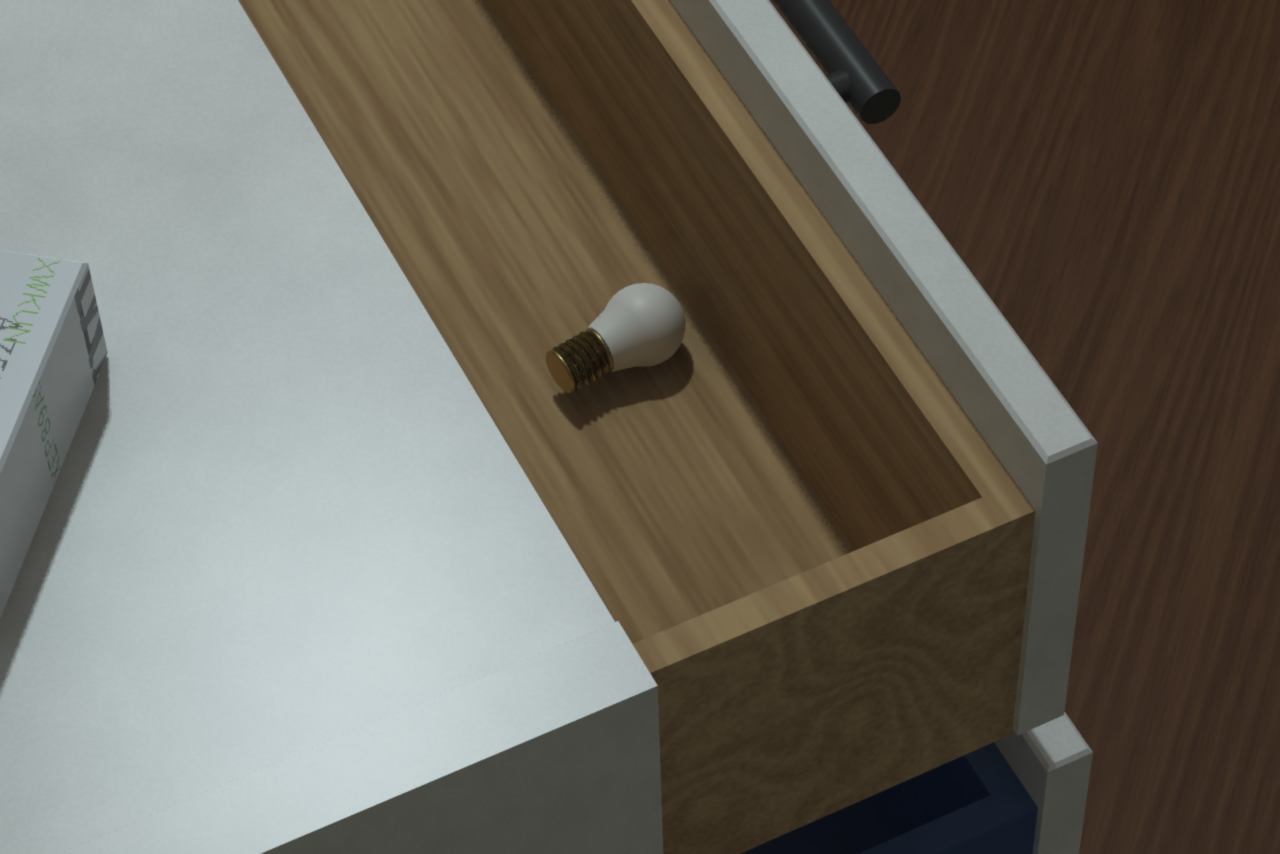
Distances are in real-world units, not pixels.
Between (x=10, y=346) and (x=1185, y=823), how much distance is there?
77.3cm

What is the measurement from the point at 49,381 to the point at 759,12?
20.0 centimetres

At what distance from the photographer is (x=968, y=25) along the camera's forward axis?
1.627 metres

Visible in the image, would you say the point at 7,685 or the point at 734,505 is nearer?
the point at 7,685

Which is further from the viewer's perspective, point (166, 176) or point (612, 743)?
point (166, 176)

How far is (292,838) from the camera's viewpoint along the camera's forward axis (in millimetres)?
640

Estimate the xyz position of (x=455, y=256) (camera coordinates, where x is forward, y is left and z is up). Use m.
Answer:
(0.882, 0.046, 0.042)

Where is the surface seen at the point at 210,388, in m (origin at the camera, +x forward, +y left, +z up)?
(0.707, 0.085, 0.008)

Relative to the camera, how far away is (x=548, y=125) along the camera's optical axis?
909mm

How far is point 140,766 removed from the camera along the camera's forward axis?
651 millimetres

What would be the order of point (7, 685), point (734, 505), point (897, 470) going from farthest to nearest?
point (734, 505) > point (897, 470) > point (7, 685)

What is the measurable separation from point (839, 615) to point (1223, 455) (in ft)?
2.530

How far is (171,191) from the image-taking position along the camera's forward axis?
0.740 m

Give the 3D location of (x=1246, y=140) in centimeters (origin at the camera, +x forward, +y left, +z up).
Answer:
(157.8, -26.9, 12.7)

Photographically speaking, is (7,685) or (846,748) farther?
(846,748)

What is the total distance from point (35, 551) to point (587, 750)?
0.114 m

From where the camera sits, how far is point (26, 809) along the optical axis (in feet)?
2.118

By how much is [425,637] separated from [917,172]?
0.930 metres

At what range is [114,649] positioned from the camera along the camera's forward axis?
0.667 metres

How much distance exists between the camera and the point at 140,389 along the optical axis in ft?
2.319

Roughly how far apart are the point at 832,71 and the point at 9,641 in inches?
10.83

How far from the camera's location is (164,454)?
2.285 feet

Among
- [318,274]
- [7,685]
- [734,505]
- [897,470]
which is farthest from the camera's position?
[734,505]
